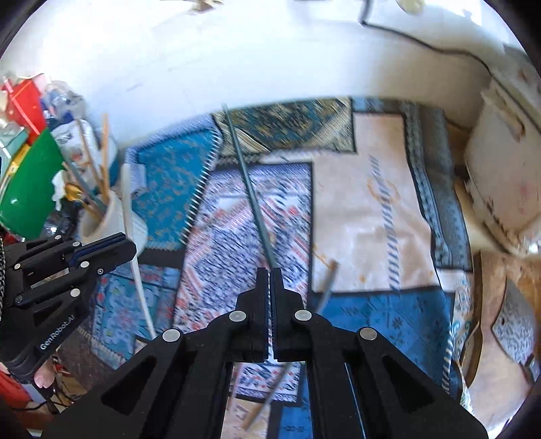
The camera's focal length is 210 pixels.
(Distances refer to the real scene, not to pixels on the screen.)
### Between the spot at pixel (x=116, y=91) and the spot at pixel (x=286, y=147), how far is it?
0.381m

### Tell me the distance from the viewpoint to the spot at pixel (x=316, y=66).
0.243m

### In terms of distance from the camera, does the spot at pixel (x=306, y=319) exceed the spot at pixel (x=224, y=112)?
no

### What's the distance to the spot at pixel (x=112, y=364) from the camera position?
0.214m

